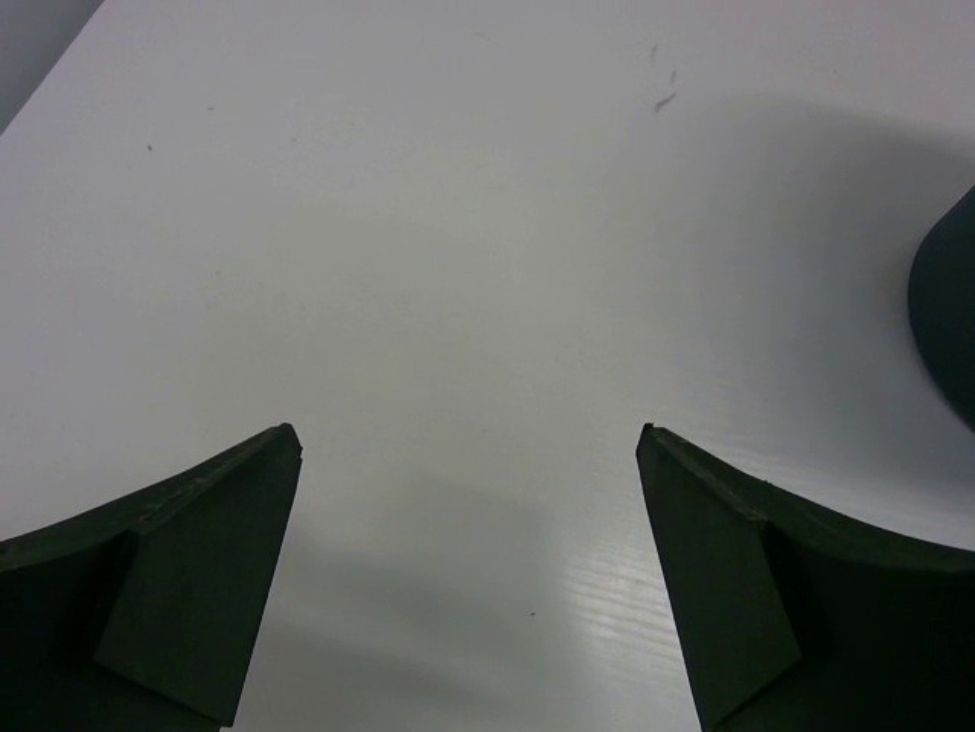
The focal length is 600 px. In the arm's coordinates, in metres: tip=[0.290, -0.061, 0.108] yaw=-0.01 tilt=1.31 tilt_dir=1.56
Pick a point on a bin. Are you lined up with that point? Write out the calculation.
Bin: pixel (948, 311)
Going straight down, the gripper lands at: (468, 521)
Gap right in the image ≈ 0.206 m
Gap up in the image ≈ 0.082 m
Image right, in the arm's axes = (cos(yaw), sin(yaw)) = (cos(-0.01), sin(-0.01)) = (1.000, -0.010)
Image up, in the arm's axes = (-sin(yaw), cos(yaw)) = (0.010, 1.000)
Move = gap right × image right + gap up × image up = 0.206 × (1.000, -0.010) + 0.082 × (0.010, 1.000) = (0.207, 0.080) m
New position = tip + move = (0.290, -0.061) + (0.207, 0.080) = (0.497, 0.019) m
Distance to move = √(0.207² + 0.080²) = 0.222 m
Lined up (within 0.02 m)? 0.222 ≥ 0.02, so no
